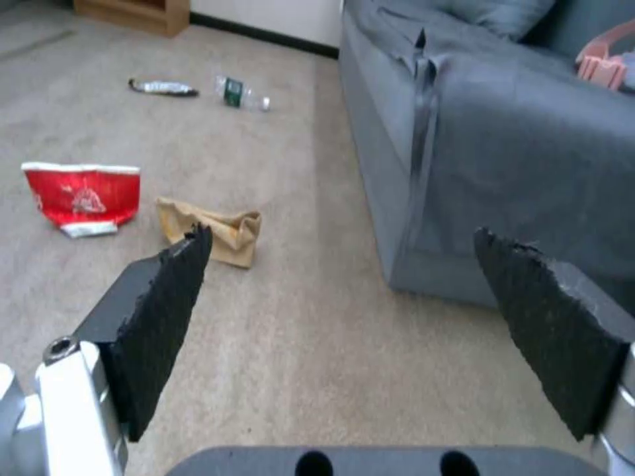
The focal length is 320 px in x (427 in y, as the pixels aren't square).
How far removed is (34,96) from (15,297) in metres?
0.63

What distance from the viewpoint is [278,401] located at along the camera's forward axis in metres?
0.43

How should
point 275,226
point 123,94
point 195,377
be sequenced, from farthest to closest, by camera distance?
point 123,94 > point 275,226 > point 195,377

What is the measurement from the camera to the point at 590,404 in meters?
0.08

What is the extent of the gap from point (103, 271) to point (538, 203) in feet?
2.19

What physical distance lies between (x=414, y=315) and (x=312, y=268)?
19.9cm

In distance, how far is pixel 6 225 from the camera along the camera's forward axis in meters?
0.54

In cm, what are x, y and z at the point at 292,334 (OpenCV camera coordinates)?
(-4.1, 11.0, 50.7)

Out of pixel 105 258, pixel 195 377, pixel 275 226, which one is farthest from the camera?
pixel 275 226

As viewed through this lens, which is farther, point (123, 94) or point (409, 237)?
point (123, 94)

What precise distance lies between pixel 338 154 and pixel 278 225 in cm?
38.2

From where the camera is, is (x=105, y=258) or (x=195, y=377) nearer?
(x=195, y=377)

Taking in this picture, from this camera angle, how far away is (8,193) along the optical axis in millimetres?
590

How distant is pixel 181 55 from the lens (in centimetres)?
134.8

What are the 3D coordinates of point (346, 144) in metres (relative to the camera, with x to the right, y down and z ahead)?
(0.092, -0.235, 1.047)

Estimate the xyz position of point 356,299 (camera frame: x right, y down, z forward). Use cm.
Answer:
(6.9, 7.9, 58.6)

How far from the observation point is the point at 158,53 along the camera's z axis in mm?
1313

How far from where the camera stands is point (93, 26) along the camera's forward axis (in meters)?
1.36

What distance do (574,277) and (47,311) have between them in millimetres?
579

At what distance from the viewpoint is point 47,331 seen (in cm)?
42.8

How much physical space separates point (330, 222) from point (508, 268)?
62.9cm

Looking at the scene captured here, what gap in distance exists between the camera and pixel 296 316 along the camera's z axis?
20.97 inches
